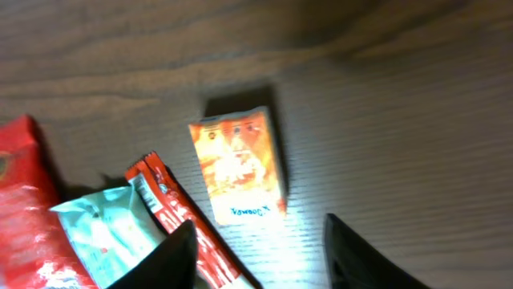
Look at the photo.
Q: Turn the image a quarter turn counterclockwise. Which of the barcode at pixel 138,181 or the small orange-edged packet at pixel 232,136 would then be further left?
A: the small orange-edged packet
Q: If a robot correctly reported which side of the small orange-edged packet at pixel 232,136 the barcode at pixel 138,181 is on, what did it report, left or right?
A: left
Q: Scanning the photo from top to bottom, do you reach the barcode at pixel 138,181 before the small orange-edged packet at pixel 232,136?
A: no
